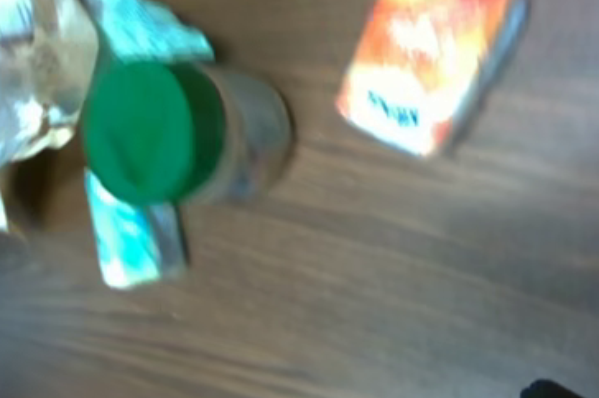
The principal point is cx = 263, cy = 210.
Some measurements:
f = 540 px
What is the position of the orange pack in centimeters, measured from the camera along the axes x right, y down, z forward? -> (7.4, -8.0, 21.0)
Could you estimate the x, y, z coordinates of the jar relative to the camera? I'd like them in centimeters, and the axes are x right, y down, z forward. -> (-3.1, -3.5, 21.7)
